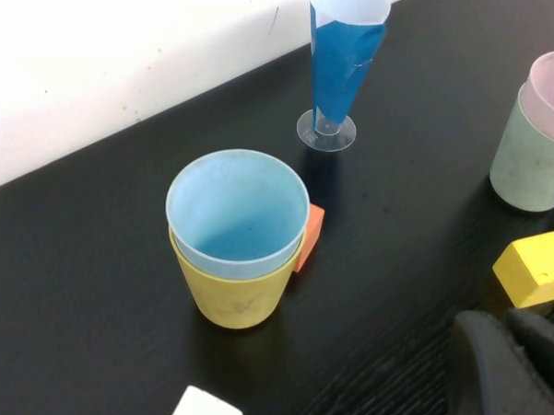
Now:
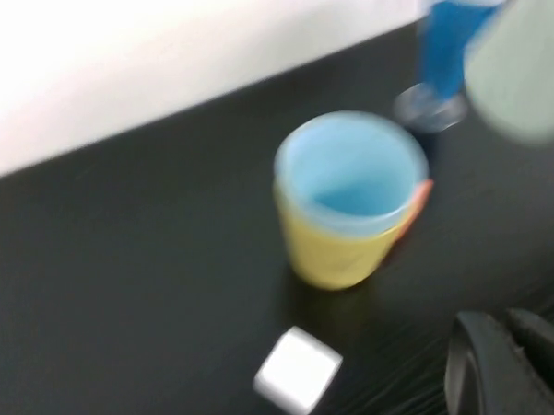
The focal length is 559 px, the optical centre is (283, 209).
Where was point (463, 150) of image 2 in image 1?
[360, 170]
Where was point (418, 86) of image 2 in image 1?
[312, 111]
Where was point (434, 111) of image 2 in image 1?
[331, 133]
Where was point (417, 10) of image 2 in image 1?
[306, 33]
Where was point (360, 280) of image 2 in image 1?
[266, 317]
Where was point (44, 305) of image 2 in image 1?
out of view
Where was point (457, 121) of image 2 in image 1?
[352, 142]
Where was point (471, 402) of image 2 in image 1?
on the gripper
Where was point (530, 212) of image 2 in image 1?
[428, 227]
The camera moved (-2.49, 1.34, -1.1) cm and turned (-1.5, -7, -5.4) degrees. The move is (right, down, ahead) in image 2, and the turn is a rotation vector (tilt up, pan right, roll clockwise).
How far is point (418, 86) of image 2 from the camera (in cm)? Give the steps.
Match in image 1: (312, 111)
Lens distortion: small
Corrected for the turn = (312, 111) rotated by (1.5, 7, 5.4) degrees = (392, 101)
Disparity in x = 392 - 418 = -26 px
Pixels from centre = 392 - 283 = 109 px
Depth = (focal length * move right - pixels from centre * move ahead) / disparity = (559 * (-2.49) - 109 * (-1.1)) / (-26) = (-1391.91 - (-119.9)) / (-26) = -1272.01 / (-26) = 48.9 cm
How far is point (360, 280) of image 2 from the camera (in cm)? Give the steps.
Match in image 1: (266, 317)
Lens distortion: small
Corrected for the turn = (266, 317) rotated by (1.5, 7, 5.4) degrees = (325, 303)
Disparity in x = 325 - 360 = -35 px
Pixels from centre = 325 - 283 = 42 px
Depth = (focal length * move right - pixels from centre * move ahead) / disparity = (559 * (-2.49) - 42 * (-1.1)) / (-35) = (-1391.91 - (-46.2)) / (-35) = -1345.71 / (-35) = 38.4 cm
